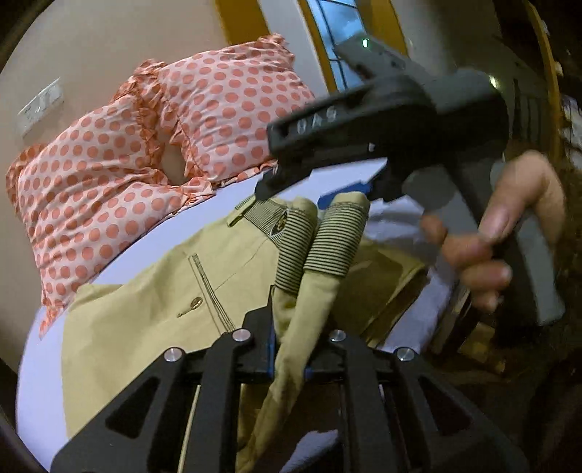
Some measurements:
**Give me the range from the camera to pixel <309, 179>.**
34.7 centimetres

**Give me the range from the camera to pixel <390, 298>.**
11.7 centimetres

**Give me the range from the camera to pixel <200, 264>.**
19.2 centimetres

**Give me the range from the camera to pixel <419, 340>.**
10.6 centimetres

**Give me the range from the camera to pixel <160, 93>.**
39.2 centimetres

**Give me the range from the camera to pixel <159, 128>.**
45.7 centimetres

